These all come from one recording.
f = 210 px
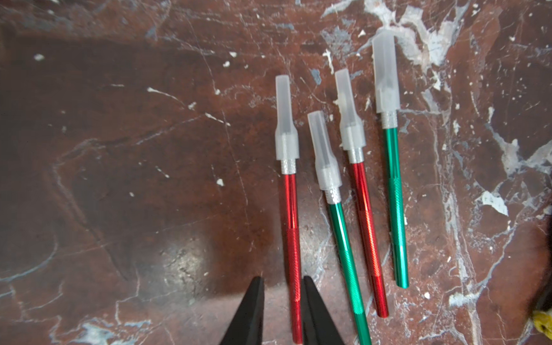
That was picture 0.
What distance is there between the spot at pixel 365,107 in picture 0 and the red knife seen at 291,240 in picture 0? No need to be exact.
Approximately 85 mm
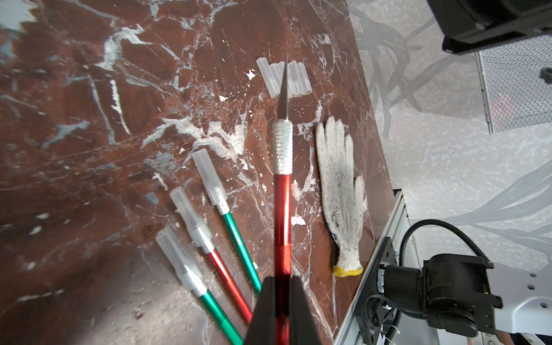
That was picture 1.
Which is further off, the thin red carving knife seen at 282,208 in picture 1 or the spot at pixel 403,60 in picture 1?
The spot at pixel 403,60 in picture 1
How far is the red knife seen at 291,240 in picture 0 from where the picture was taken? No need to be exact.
Approximately 119 mm
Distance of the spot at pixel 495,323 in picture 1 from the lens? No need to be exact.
Approximately 256 mm
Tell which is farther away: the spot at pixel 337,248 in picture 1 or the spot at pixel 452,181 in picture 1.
The spot at pixel 452,181 in picture 1
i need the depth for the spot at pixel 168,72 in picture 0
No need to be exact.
Approximately 108 mm
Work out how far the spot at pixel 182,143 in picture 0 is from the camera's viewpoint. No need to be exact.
Approximately 112 mm
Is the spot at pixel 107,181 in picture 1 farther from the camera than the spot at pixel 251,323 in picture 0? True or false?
True
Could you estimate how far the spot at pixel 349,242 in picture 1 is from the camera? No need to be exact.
Approximately 312 mm
